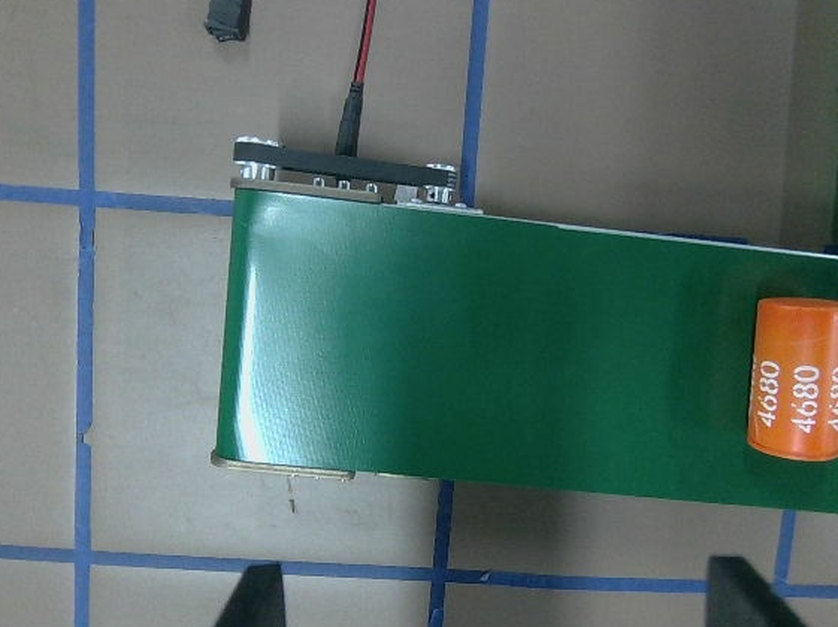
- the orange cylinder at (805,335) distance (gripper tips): 27.2 cm
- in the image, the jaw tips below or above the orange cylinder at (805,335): below
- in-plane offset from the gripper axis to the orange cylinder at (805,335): right: 17.7 cm; up: 3.0 cm
